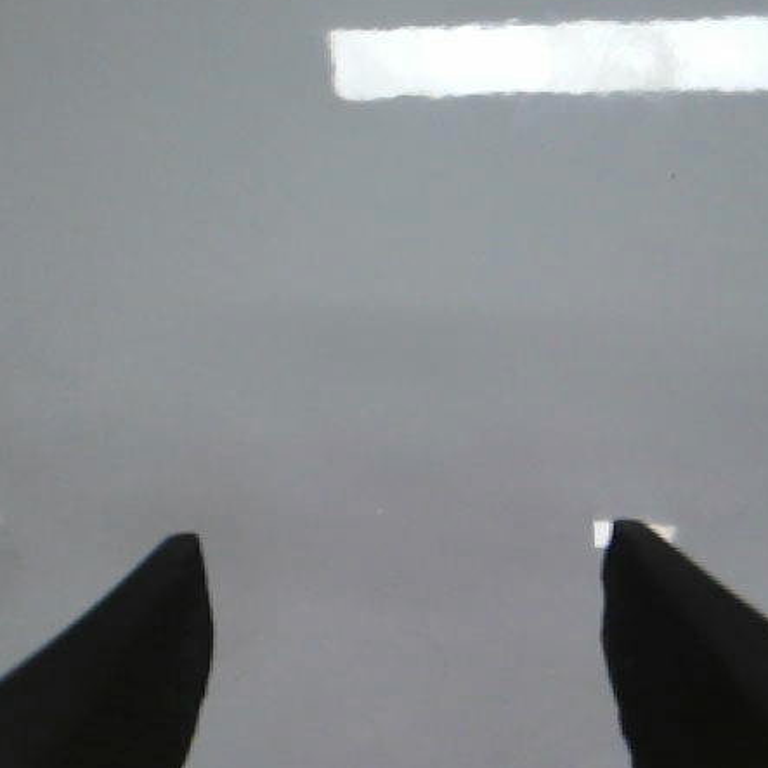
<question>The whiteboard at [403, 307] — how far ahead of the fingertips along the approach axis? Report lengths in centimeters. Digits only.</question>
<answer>19.8</answer>
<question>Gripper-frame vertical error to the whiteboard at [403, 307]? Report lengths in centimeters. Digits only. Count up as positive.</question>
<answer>-2.1</answer>
